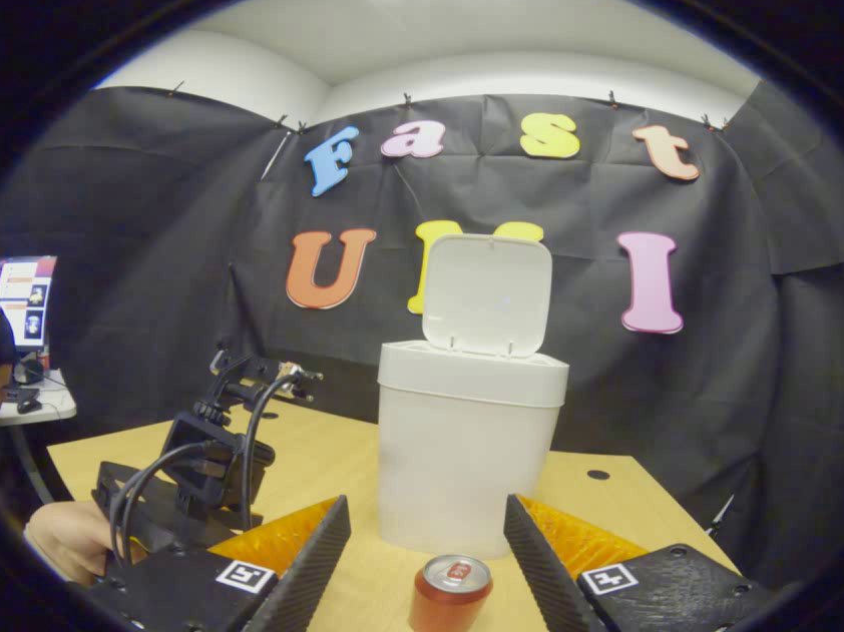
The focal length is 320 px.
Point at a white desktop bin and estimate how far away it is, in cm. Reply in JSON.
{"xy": [472, 388], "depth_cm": 30.2}
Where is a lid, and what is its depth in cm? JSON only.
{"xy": [485, 309], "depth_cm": 47.9}
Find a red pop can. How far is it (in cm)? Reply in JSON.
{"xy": [454, 578], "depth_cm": 20.6}
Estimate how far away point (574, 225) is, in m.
0.727
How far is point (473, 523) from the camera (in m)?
0.330
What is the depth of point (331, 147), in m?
0.949
